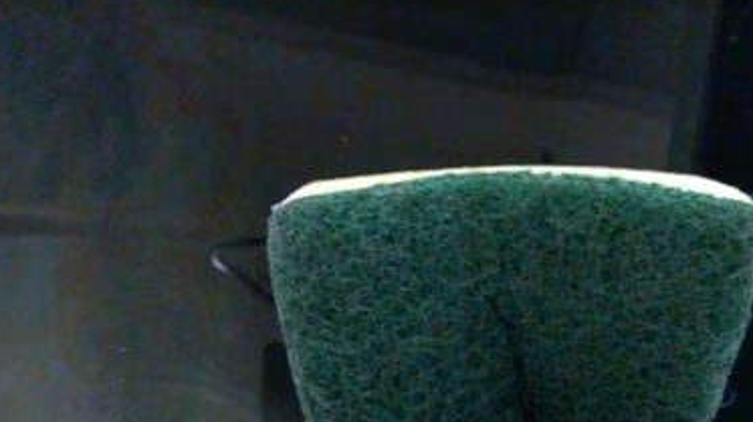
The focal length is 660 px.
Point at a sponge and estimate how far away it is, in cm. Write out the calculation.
Pixel: (515, 299)
Opposite edges: (305, 416), (711, 416)
Span in the image = 711 - 305 = 406 px
Actual span ≈ 5.4 cm
Depth = focal length × actual span / span in the image = 660 × 5.4 / 406 = 8.8 cm
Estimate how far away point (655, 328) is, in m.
0.082
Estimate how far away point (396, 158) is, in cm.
14.8
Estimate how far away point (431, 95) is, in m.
0.148
